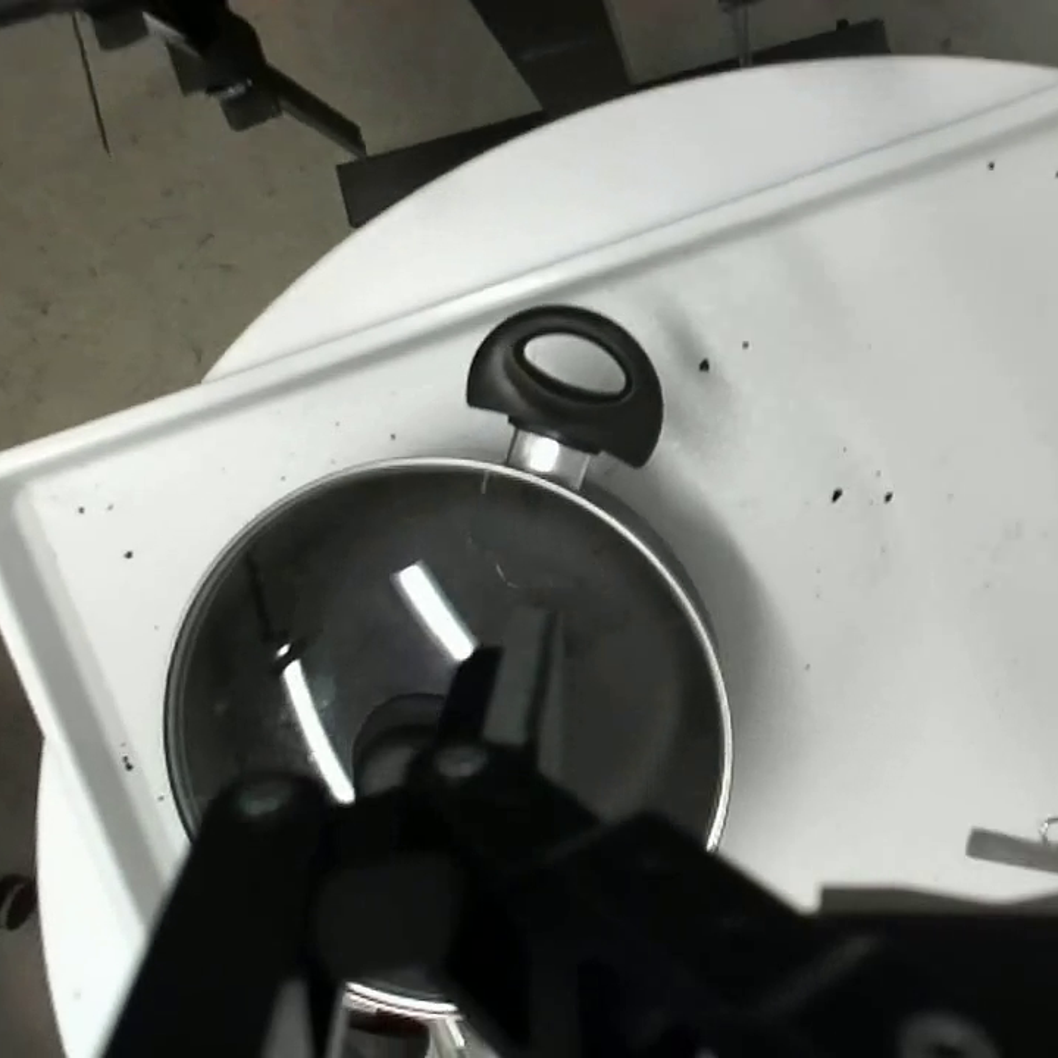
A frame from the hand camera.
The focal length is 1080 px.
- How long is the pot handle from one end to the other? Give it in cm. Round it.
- around 8 centimeters
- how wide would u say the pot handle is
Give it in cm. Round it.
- Best guess: 5 centimeters.
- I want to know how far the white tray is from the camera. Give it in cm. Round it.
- 52 centimeters, roughly.
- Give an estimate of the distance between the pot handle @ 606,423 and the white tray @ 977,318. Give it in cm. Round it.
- About 20 centimeters apart.
